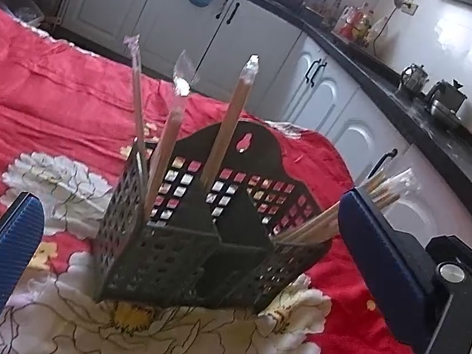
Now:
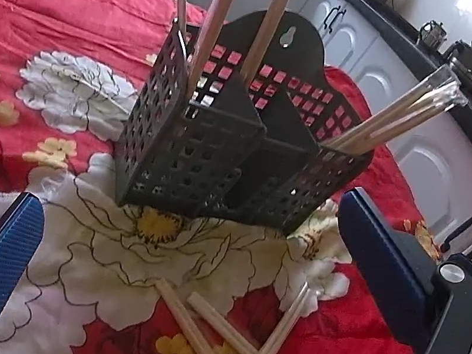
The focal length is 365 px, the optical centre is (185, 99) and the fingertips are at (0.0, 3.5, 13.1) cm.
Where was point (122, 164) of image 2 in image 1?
[99, 260]
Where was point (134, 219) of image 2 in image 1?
[110, 313]
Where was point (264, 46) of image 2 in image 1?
[220, 156]
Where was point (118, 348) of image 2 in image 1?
out of view
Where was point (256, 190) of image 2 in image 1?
[221, 282]
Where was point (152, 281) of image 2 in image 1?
out of view
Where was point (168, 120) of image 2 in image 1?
[131, 236]
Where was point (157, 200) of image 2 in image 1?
[130, 294]
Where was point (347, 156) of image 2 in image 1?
[305, 247]
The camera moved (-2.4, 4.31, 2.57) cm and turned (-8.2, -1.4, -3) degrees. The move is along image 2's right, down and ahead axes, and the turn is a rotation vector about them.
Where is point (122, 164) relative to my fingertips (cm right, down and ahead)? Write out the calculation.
Same point in image 1: (99, 260)
Lens distortion: too large to triangulate
Depth: about 26.7 cm
Right of the camera = (x - centre x) * depth / focal length = (122 - 185) * 26.7 / 365 = -4.6 cm
Down from the camera = (y - centre y) * depth / focal length = (164 - 99) * 26.7 / 365 = 4.8 cm
From the fingertips = (right, down, depth) - fingertips = (-4.6, 4.8, 26.7) - (0.0, 3.5, 13.1) = (-4.6, 1.3, 13.6) cm
Between the fingers? no
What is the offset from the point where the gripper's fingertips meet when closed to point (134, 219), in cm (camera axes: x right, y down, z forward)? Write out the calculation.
Same point in image 1: (110, 313)
Lens distortion: too large to triangulate
Depth: about 23.7 cm
Right of the camera: about -3.5 cm
Down from the camera: about 8.2 cm
From the fingertips = (right, down, depth) - fingertips = (-3.5, 8.2, 23.7) - (0.0, 3.5, 13.1) = (-3.5, 4.7, 10.6) cm
Between the fingers? no
